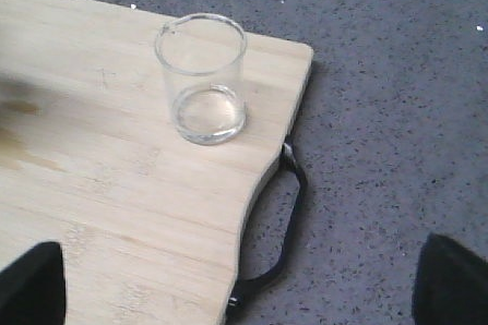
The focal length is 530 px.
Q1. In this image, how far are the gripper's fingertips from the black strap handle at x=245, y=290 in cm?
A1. 15 cm

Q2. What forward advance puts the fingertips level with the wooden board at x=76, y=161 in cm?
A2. 18 cm

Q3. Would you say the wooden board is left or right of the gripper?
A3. left

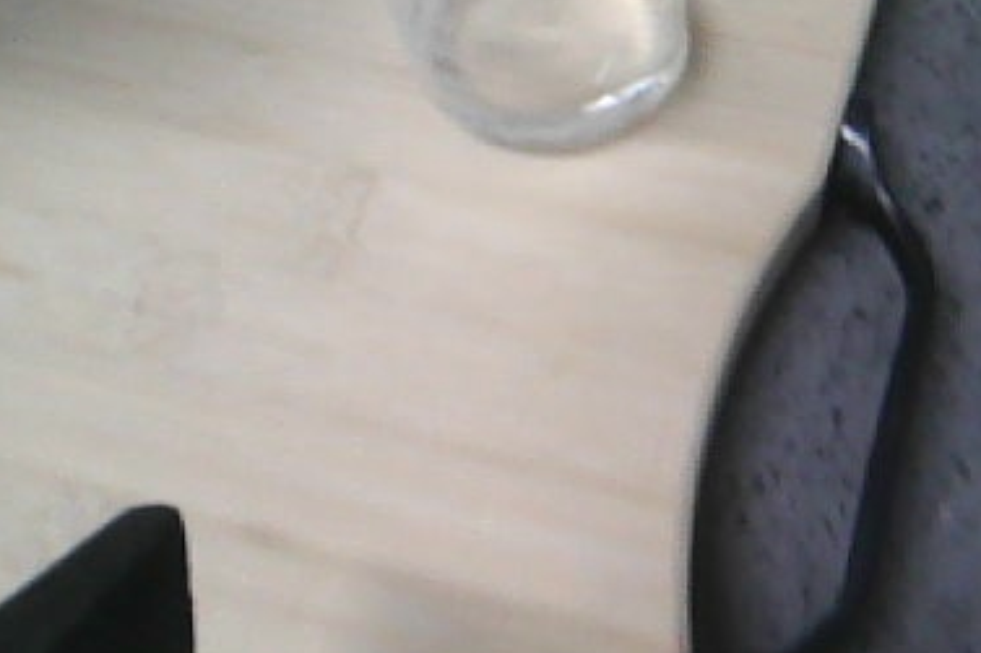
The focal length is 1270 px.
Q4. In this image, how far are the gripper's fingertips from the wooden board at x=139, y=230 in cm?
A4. 11 cm

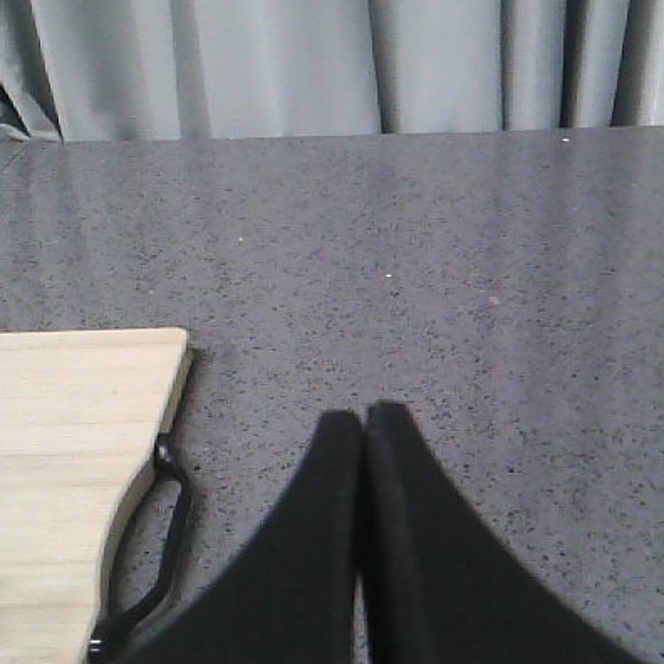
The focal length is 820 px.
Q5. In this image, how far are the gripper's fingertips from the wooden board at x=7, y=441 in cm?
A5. 32 cm

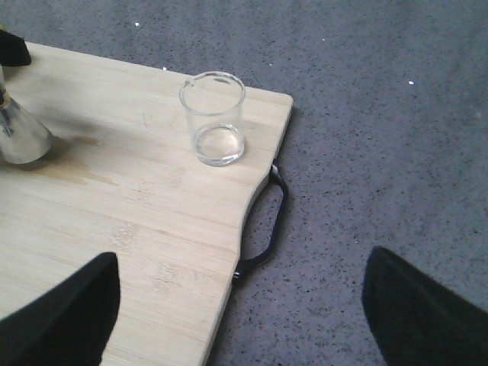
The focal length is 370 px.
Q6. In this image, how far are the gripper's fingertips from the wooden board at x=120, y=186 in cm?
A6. 21 cm

